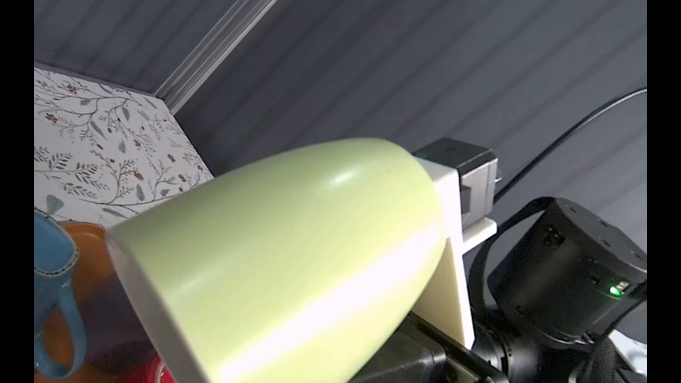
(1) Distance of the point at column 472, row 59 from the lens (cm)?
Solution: Its depth is about 75.8 cm.
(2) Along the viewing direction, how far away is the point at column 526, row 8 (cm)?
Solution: About 73.8 cm from the camera.
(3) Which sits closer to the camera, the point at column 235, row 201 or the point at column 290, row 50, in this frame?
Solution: The point at column 235, row 201 is nearer the lens.
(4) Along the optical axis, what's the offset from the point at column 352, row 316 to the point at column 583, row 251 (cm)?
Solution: About 10.1 cm further away.
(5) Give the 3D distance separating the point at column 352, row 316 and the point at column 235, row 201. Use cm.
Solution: approx 4.6 cm
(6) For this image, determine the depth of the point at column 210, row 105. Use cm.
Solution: The point at column 210, row 105 sits about 87.7 cm away.
